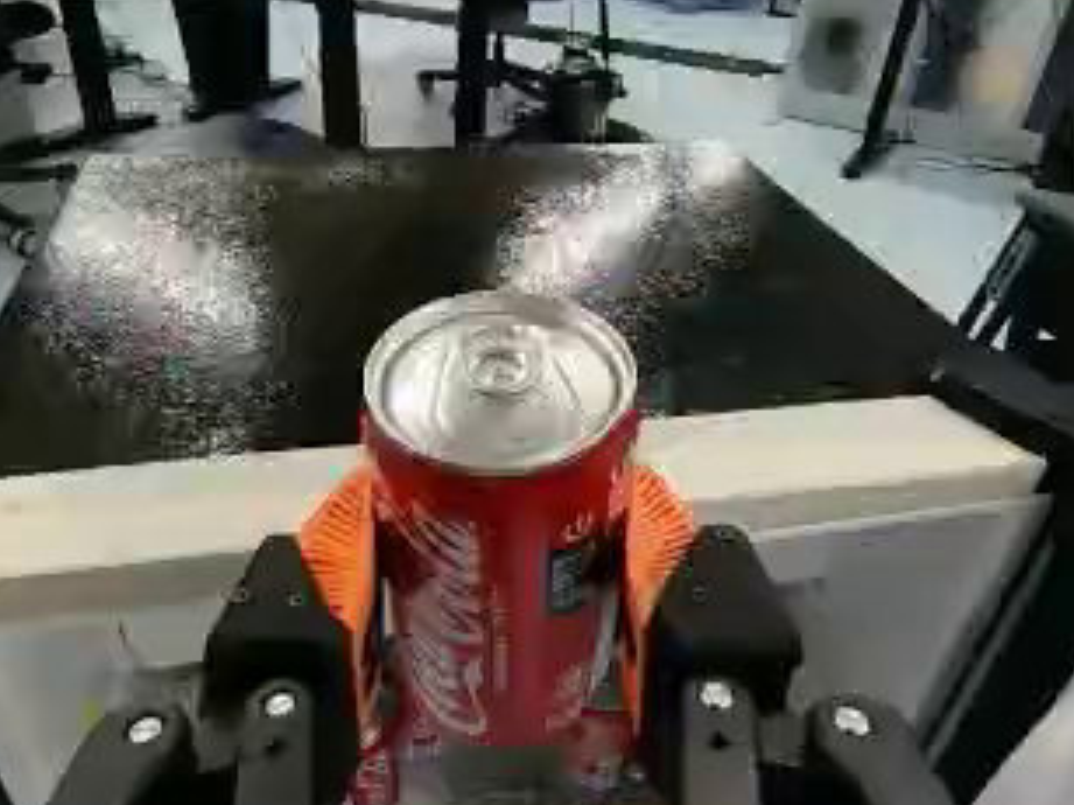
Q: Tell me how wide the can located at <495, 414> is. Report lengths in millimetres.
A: Approximately 49 millimetres.
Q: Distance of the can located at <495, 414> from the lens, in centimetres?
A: Approximately 16.3 centimetres.
